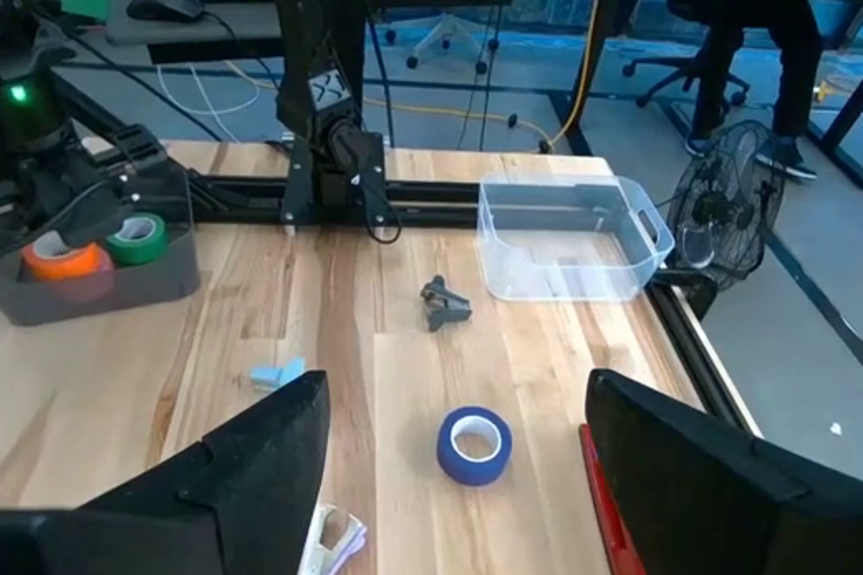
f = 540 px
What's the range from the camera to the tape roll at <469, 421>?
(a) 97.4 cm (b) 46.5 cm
(b)
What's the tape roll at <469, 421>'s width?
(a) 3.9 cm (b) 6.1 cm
(b)
